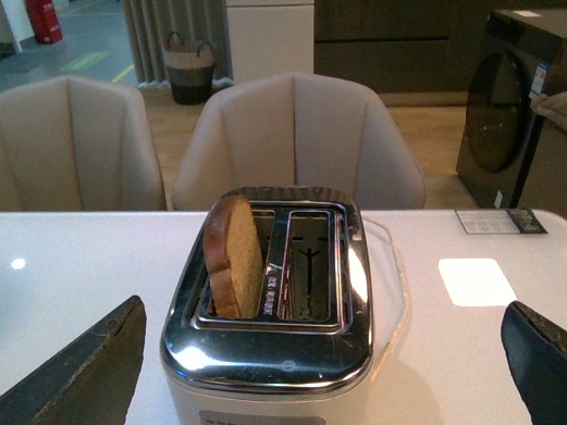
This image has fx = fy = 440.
The spot at (435, 348) has a depth from the camera of 516 millimeters.
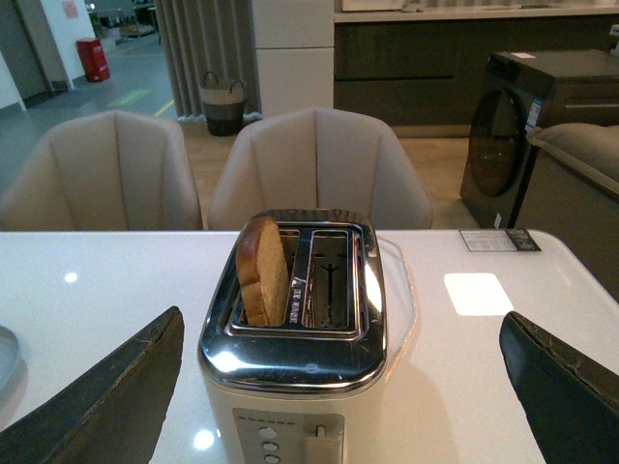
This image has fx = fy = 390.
The spot at (132, 200) has a depth from the camera of 975 millimeters.
